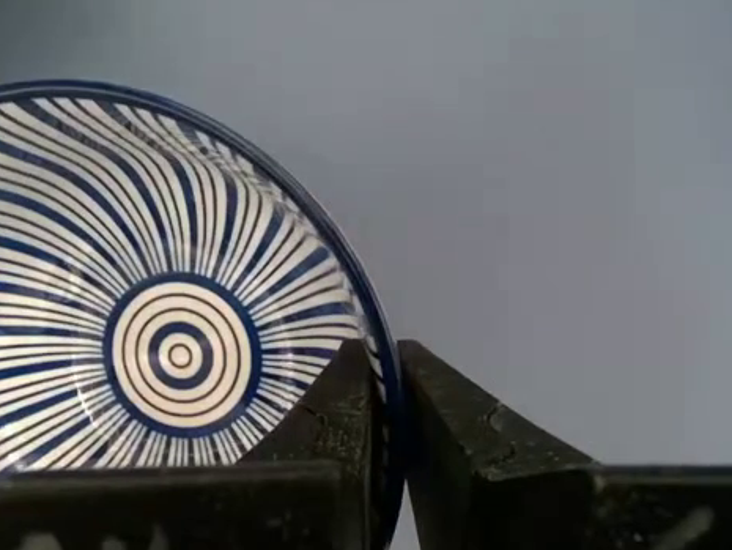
(1) Find the distance between pixel [463, 70] and the camera.
A: 80.5 cm
B: 19.7 cm
C: 31.5 cm
D: 50.3 cm
Solution: B: 19.7 cm
(2) Find the distance between pixel [580, 89] and the camera.
A: 37.2 cm
B: 11.5 cm
C: 20.7 cm
D: 66.9 cm
Solution: C: 20.7 cm
(3) Find the distance between pixel [411, 215] and the camera.
A: 39.2 cm
B: 9.5 cm
C: 19.3 cm
D: 79.7 cm
Solution: C: 19.3 cm
(4) Find the distance between pixel [38, 297] and the camera.
A: 25.1 cm
B: 13.0 cm
Solution: B: 13.0 cm
